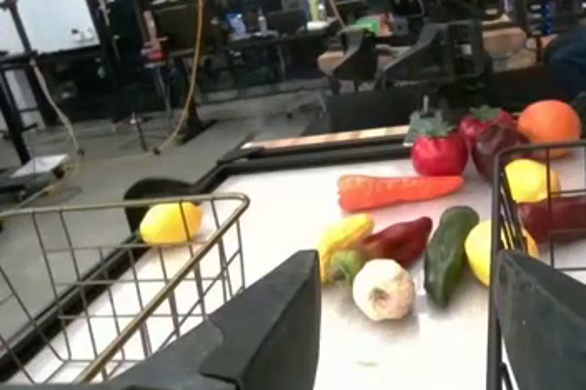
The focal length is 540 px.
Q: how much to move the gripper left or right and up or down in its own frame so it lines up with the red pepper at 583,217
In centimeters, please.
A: Shift 19.0 cm right and 13.8 cm down.
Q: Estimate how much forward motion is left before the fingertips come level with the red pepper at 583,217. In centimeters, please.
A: It's 34.7 cm.
